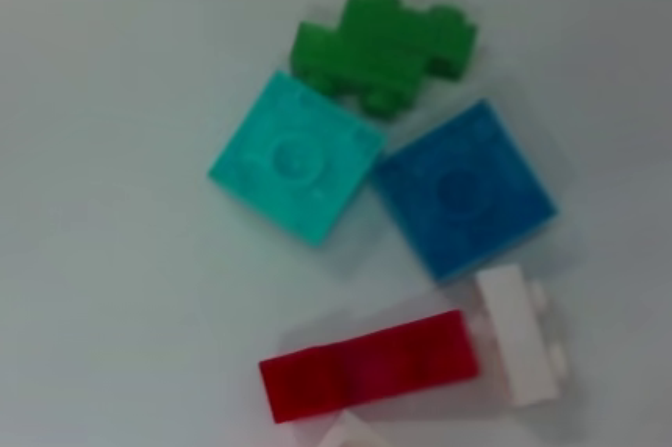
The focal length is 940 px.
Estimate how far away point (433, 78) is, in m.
0.23
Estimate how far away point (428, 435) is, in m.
0.23
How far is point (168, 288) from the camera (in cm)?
23.7
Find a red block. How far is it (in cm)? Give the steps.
Location: (425, 354)
Edges: (267, 395), (469, 342)
Size in the image = √((469 − 267)² + (395 − 342)²) = 209 px
True size ≈ 4.8 cm
Distance from the camera = focal length × true size / size in the image = 940 × 4.8 / 209 = 21.6 cm
